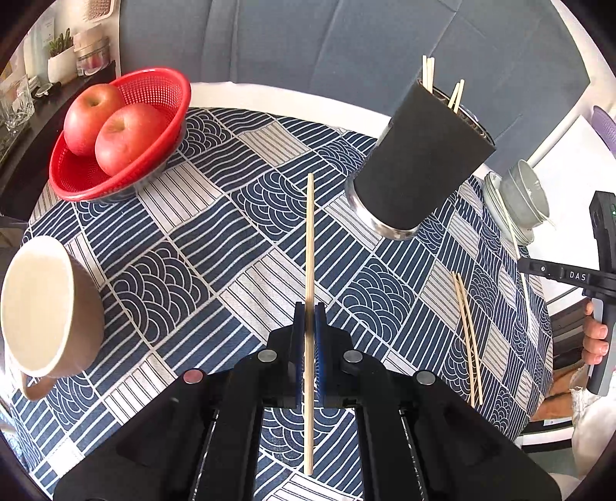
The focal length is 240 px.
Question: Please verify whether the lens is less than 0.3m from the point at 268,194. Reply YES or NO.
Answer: YES

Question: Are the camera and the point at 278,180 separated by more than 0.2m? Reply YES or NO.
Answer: YES

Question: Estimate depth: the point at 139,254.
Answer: approx. 0.177m

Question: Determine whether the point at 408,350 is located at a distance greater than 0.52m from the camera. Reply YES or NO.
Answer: NO

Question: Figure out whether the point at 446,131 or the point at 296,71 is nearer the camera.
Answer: the point at 446,131

